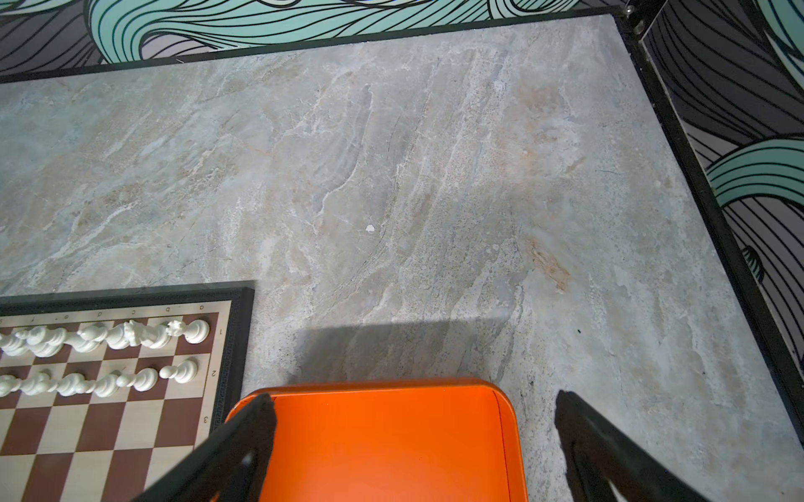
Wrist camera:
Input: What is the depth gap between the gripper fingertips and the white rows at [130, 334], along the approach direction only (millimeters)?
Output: roughly 105 millimeters
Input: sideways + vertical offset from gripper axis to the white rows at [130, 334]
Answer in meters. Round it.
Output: left 0.21 meters and down 0.06 meters
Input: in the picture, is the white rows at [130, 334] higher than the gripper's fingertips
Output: yes
